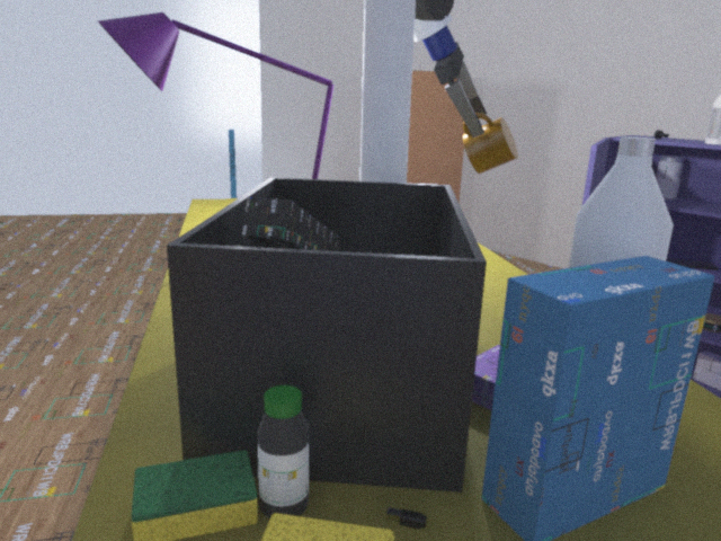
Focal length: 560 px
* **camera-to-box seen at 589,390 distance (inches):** 16.7
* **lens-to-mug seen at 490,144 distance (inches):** 41.5
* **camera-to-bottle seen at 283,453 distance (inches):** 17.7
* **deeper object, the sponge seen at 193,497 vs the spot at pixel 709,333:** spot at pixel 709,333
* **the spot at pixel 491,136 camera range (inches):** 41.4
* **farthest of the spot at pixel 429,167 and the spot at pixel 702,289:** spot at pixel 429,167
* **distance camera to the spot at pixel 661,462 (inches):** 20.1
